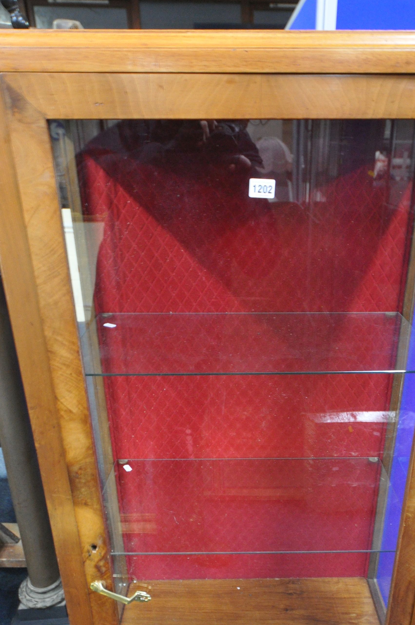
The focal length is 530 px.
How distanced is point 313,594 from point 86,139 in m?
1.01

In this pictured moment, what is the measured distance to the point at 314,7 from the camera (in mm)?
1089

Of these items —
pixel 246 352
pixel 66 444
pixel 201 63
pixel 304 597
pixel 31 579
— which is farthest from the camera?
pixel 31 579

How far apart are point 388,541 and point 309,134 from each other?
70 centimetres

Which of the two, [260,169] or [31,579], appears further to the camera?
[31,579]

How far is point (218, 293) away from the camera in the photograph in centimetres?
99

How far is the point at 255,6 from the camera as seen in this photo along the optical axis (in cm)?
446

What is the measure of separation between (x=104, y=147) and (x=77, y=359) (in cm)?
30

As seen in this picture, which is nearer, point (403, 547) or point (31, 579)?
point (403, 547)

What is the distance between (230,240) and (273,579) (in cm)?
77

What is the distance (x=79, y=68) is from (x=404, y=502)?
2.44 feet

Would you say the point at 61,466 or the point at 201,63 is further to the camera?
the point at 61,466

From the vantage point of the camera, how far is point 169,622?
3.51 feet

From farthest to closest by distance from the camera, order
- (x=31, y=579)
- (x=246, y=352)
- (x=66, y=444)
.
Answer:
(x=31, y=579) → (x=246, y=352) → (x=66, y=444)

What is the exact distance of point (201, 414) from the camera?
1057 millimetres

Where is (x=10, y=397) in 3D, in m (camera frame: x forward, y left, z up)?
(1.30, 0.47, -0.21)

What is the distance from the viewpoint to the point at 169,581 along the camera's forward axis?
1159 mm

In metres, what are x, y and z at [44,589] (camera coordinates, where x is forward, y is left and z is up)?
(1.45, 0.46, -0.78)

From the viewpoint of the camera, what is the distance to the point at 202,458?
110 cm

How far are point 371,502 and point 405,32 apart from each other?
2.67 feet

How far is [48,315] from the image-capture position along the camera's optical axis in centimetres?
72

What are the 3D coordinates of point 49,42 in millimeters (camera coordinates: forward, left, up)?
(623, 169, 289)

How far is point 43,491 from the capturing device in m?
1.41
